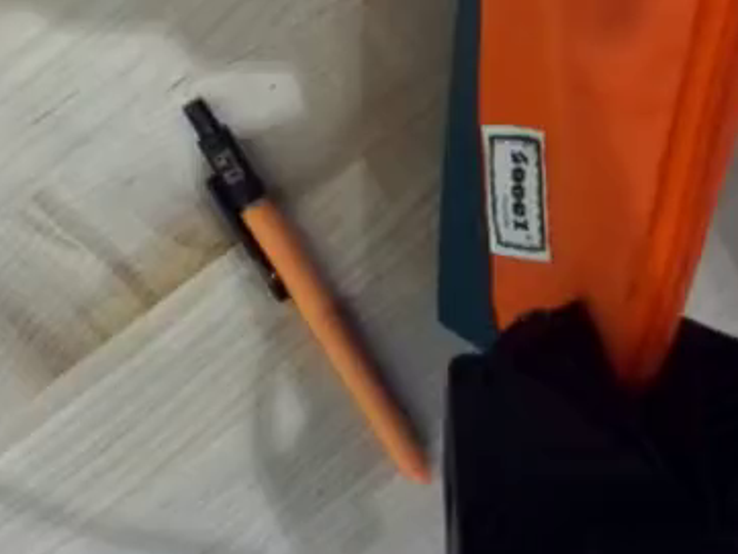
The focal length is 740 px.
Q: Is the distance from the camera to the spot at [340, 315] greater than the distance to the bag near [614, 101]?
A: yes
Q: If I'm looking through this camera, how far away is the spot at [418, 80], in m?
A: I'd estimate 0.231m.
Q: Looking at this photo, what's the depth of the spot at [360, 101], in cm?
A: 23.0cm, roughly.
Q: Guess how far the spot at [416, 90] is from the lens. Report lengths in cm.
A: That's 23.2cm.
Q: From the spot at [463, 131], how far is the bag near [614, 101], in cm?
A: Looks like 6.5cm.
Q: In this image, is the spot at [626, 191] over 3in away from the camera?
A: yes
